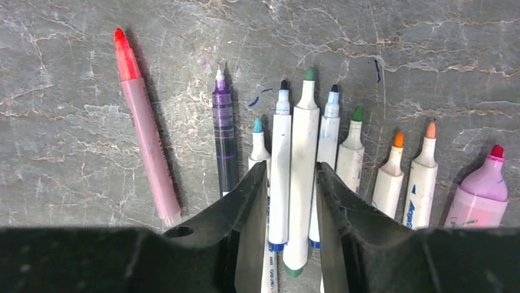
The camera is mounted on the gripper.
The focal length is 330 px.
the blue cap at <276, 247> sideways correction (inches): 0.3 to the left
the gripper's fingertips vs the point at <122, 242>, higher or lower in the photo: higher
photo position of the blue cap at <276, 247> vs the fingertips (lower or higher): lower
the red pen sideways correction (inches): 3.2 to the left
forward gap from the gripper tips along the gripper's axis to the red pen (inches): 1.6
